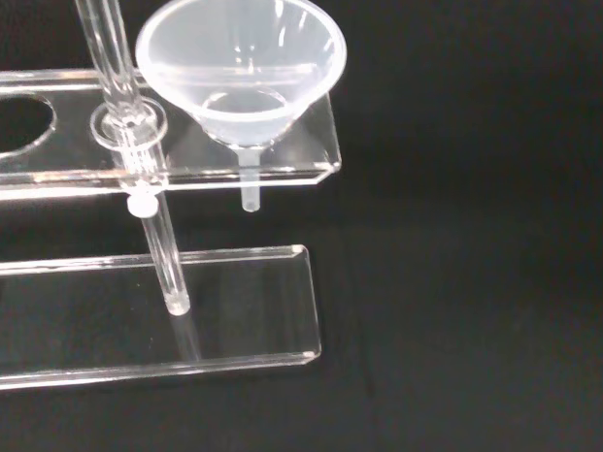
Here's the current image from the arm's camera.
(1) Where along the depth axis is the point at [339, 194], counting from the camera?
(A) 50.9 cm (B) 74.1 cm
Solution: A
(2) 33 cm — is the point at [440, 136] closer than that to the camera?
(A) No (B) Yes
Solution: A
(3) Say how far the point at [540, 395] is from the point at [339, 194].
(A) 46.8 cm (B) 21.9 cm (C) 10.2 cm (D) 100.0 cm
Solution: B
